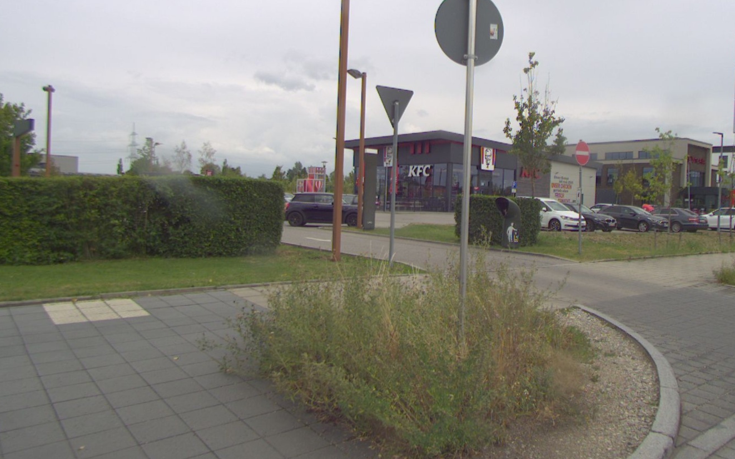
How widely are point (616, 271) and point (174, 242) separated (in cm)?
872

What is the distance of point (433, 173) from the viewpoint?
47.5 meters

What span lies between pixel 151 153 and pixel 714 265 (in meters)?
48.4

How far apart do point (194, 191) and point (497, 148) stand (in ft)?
137

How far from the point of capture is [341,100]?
11311 mm

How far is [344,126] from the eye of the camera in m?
11.4

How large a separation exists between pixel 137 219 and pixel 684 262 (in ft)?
40.4

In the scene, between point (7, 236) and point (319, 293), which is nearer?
point (319, 293)

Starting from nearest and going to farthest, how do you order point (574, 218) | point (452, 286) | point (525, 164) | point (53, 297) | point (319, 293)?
point (452, 286)
point (53, 297)
point (319, 293)
point (525, 164)
point (574, 218)

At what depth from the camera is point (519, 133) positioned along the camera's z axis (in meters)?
17.4

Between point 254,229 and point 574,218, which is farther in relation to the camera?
point 574,218

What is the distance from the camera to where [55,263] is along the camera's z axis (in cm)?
955

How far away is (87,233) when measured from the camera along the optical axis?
978cm

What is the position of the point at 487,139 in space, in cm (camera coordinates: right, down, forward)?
(1062, -766, 4780)

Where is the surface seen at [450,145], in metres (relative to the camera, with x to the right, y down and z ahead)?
(7.01, -6.74, 45.65)

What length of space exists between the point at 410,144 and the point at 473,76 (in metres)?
45.6

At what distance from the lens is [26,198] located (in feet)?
30.3

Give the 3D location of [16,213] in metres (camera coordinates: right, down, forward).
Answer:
(-5.59, -0.27, 9.19)

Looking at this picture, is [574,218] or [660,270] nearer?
[660,270]

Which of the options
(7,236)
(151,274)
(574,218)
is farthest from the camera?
(574,218)

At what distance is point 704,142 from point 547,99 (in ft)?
207

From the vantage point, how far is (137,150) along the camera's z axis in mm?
56779

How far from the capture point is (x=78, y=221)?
9.84m
